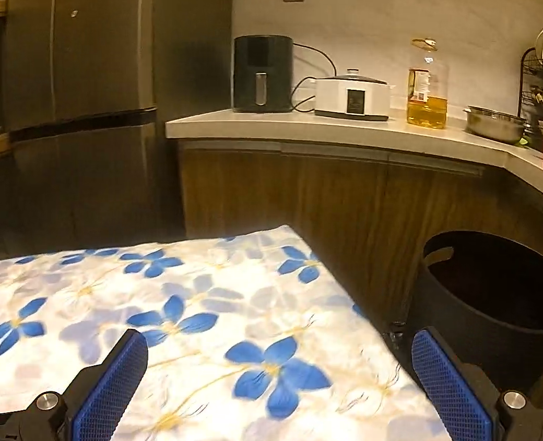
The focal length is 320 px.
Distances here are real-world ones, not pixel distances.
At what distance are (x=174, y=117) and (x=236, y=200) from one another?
331mm

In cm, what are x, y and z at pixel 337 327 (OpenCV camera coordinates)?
(7.4, 12.1, 34.7)

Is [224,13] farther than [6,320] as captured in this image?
Yes

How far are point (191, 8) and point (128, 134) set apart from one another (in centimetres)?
50.6

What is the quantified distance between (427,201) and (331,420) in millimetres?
754

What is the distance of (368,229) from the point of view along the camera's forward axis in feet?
2.975

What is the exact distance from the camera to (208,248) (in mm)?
529

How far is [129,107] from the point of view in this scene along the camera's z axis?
781 mm

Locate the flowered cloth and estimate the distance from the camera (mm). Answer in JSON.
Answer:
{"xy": [177, 363], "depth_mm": 274}

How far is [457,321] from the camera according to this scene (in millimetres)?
262

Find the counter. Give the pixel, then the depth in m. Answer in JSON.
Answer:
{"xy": [334, 133], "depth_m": 0.813}

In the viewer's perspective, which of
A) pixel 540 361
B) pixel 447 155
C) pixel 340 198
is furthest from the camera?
pixel 340 198

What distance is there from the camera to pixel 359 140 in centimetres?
80.3

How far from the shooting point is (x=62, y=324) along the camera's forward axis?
307 mm

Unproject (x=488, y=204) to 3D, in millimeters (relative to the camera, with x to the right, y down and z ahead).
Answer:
(628, -57, 786)

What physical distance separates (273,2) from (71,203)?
1154mm

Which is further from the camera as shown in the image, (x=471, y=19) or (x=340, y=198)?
(x=471, y=19)

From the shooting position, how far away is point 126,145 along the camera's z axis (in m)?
0.827

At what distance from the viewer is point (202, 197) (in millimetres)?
991

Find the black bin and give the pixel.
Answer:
(498,311)
